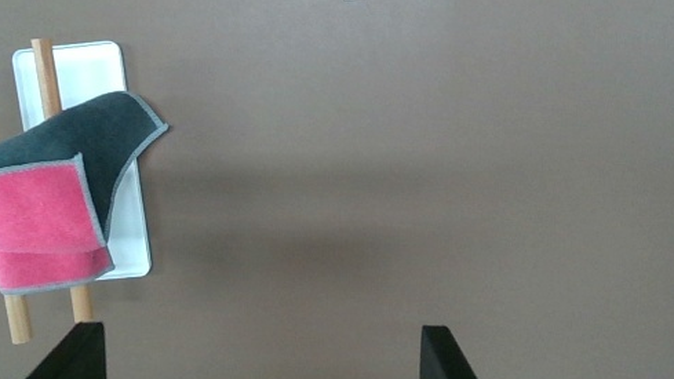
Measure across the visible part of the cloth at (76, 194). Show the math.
Physical size ≈ 13.7 cm
Edge pixels: (43, 123), (111, 268)
Size in the image = √((111 − 43)² + (268 − 123)²) = 160 px
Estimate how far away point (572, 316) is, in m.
0.55
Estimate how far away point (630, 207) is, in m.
0.54
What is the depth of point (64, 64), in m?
0.52
